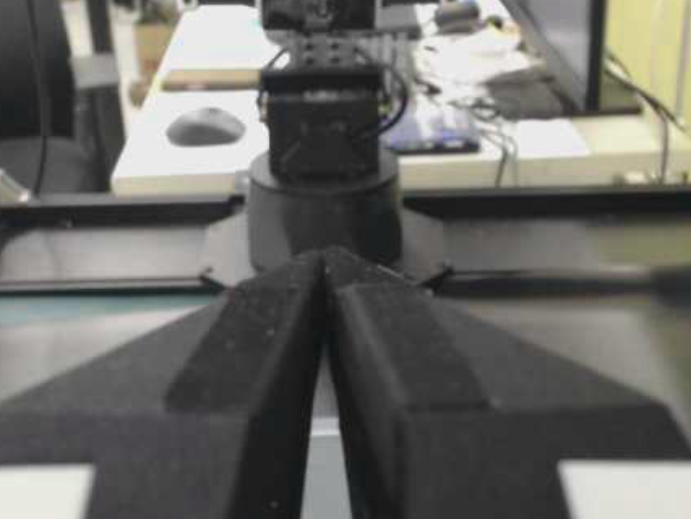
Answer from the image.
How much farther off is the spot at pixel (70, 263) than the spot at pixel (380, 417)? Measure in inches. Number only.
29.2
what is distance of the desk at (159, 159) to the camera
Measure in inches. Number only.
43.5
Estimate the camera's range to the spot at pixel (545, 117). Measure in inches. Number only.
48.4
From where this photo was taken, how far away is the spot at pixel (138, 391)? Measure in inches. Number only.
3.6
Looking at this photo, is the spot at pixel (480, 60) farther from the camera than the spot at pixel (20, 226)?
Yes.
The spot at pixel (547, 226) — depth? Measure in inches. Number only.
35.0
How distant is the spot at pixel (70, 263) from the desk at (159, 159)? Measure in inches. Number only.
11.4
